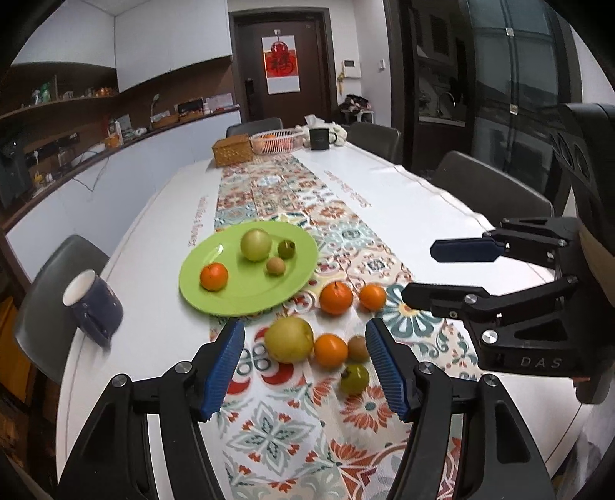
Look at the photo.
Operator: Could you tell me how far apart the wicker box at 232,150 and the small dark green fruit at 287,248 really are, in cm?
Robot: 71.6
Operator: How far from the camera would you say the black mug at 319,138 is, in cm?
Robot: 89.9
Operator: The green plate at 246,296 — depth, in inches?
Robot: 12.3
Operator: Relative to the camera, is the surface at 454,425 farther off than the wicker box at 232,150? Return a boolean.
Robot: False
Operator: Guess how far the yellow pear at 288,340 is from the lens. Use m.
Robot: 0.214
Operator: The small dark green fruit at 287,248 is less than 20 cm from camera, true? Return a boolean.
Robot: False
